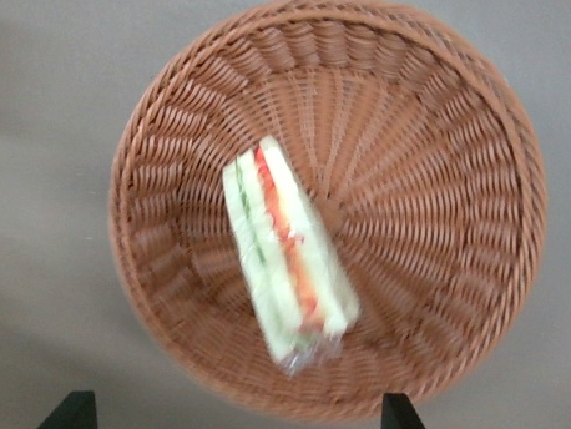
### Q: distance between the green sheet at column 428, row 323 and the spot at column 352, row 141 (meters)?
Not in view.

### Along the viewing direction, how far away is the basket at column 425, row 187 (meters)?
0.354 m.

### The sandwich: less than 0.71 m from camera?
Yes.

